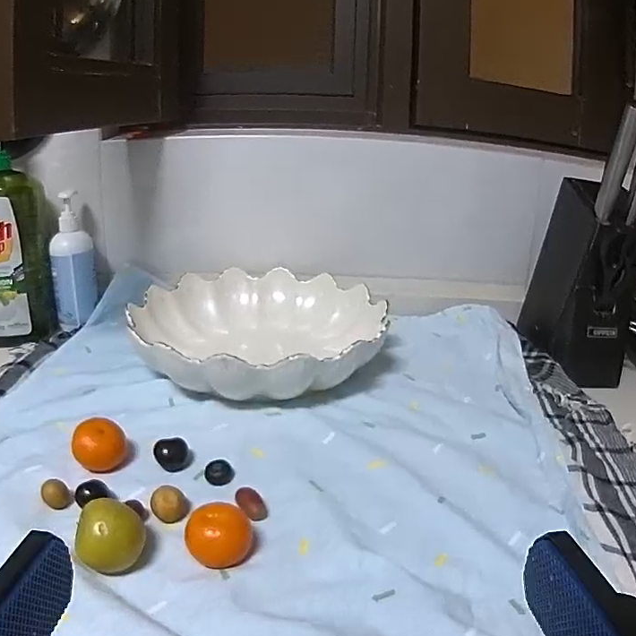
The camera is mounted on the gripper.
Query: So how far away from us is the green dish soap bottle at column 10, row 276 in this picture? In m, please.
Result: approximately 0.607 m
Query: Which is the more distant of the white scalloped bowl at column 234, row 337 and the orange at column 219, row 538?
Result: the white scalloped bowl
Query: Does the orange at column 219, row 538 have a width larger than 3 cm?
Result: yes
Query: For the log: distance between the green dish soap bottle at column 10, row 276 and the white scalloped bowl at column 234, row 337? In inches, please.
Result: approximately 11.5 in
